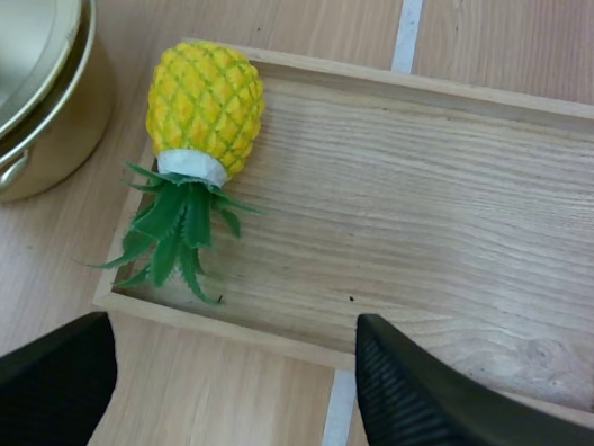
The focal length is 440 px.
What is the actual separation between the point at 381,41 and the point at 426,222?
0.397ft

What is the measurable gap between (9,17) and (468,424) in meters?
0.253

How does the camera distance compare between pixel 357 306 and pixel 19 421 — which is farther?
pixel 357 306

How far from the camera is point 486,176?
9.40 inches

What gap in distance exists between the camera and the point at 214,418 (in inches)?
8.79

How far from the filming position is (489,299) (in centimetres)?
22.4

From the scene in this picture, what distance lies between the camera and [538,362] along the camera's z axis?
0.215 meters

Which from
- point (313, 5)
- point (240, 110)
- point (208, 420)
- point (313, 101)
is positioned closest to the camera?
point (240, 110)

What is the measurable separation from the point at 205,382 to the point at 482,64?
243 mm

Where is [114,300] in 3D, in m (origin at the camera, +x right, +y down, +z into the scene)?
(-0.092, 0.039, 0.217)

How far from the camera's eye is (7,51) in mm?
199

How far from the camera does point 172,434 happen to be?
0.729ft

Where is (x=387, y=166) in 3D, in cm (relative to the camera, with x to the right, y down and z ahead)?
(5.0, -3.2, 24.3)

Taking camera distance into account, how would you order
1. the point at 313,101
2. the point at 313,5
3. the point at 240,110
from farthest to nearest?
the point at 313,5, the point at 313,101, the point at 240,110

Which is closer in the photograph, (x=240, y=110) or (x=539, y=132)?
(x=240, y=110)

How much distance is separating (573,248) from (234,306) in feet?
0.583

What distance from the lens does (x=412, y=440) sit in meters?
0.079

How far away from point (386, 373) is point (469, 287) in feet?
0.489

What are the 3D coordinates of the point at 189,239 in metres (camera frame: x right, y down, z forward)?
(-0.048, 0.007, 0.192)

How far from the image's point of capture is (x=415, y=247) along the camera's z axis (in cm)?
23.2

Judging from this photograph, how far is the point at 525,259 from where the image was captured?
0.227 meters

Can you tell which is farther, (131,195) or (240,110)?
(131,195)

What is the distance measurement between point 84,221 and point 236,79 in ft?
0.420
